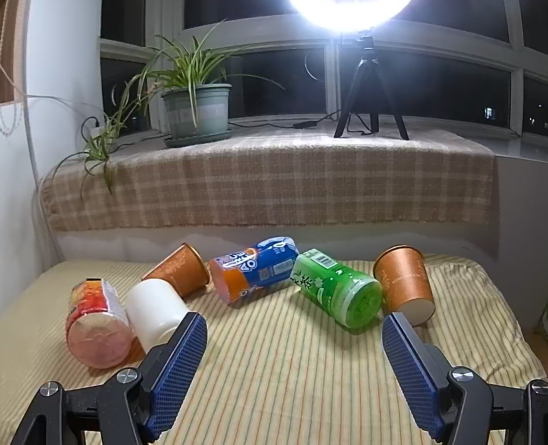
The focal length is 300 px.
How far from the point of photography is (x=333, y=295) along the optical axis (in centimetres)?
32.0

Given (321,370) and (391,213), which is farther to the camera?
(391,213)

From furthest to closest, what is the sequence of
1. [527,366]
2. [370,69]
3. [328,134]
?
[328,134] > [370,69] > [527,366]

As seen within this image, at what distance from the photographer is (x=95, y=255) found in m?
0.578

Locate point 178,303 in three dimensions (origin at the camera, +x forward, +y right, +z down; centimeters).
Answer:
(30.3, -10.7, 8.8)

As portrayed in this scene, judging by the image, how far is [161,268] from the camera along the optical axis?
385mm

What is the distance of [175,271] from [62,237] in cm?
41.9

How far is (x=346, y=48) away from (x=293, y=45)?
0.694 ft

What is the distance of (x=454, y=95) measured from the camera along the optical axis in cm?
102.3

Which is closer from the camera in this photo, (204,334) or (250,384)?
(204,334)

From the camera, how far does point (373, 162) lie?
42.6 centimetres

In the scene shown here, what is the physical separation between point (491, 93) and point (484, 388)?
1.453 meters

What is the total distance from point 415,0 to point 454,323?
1290mm

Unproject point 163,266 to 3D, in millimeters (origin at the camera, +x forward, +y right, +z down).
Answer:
(388, -155, 59)

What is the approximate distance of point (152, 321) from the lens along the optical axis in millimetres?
269

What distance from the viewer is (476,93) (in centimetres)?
99.7

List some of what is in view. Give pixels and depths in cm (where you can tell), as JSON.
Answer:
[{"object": "white cup", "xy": [158, 306], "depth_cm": 28.8}, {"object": "green cup", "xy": [339, 294], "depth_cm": 31.2}, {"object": "copper cup", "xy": [406, 282], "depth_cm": 30.1}, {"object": "potted plant", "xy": [198, 110]}, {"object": "windowsill", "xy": [272, 179], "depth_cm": 45.8}]

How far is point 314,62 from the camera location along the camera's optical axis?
3.483 feet
